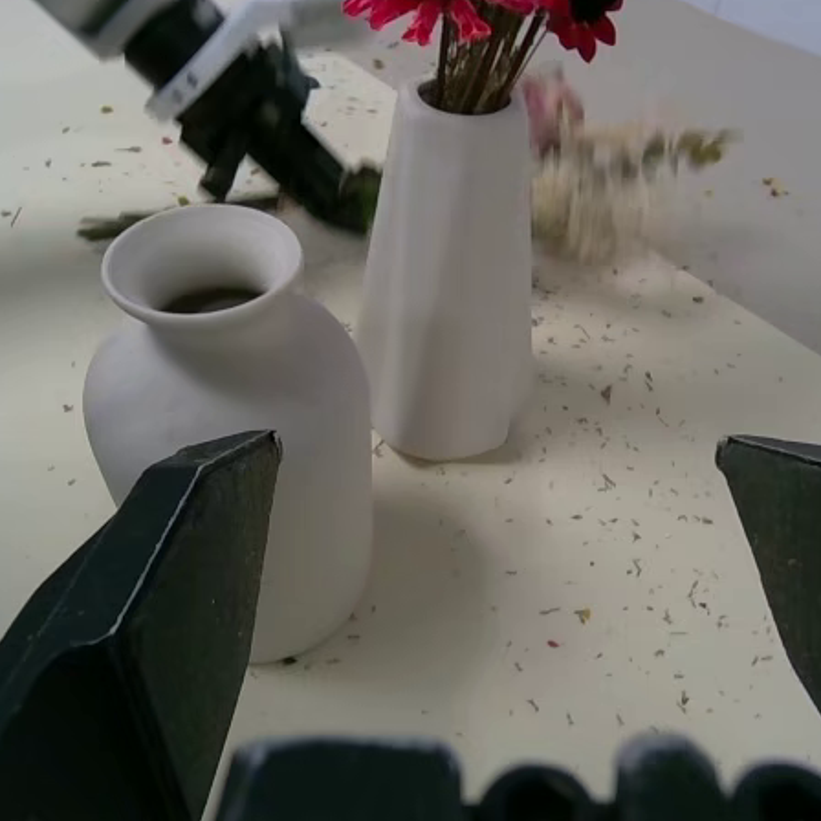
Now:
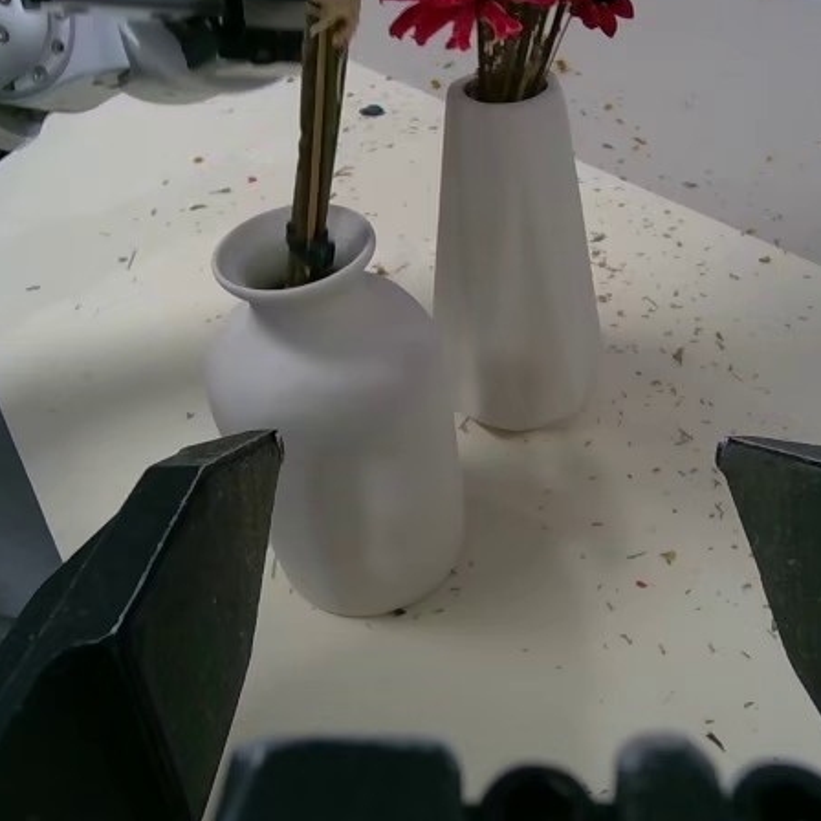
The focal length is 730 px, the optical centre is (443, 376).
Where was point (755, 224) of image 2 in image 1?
[691, 260]
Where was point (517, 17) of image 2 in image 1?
[488, 20]
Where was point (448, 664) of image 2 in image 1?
[339, 724]
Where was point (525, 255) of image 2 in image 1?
[466, 280]
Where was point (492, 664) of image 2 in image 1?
[388, 726]
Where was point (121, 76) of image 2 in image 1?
moved
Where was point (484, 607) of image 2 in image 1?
[385, 659]
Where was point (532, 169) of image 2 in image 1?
[485, 189]
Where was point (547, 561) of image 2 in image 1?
[455, 611]
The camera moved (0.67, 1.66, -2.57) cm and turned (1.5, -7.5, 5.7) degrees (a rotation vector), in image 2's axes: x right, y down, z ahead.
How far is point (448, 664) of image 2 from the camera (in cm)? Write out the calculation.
In image 1: (339, 724)
Lens distortion: small
With the camera's turn undone = (339, 724) rotated by (-1.5, 7.5, -5.7) degrees = (470, 749)
Shift in y = 749 - 664 = 85 px
Pixels from centre = 749 - 376 = 373 px
Depth = (focal length * move down - pixels from centre * move ahead) / shift = (730 * 1.66 - 373 * (-2.57)) / 85 = (1211.8 - (-958.61)) / 85 = 2170.41 / 85 = 25.5 cm
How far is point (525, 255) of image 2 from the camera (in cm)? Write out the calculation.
In image 1: (466, 280)
Lens distortion: small
With the camera's turn undone = (466, 280) rotated by (-1.5, 7.5, -5.7) degrees = (553, 292)
Shift in y = 292 - 255 = 37 px
Pixels from centre = 292 - 376 = -84 px
Depth = (focal length * move down - pixels from centre * move ahead) / shift = (730 * 1.66 - (-84) * (-2.57)) / 37 = (1211.8 - 215.88) / 37 = 995.92 / 37 = 26.9 cm
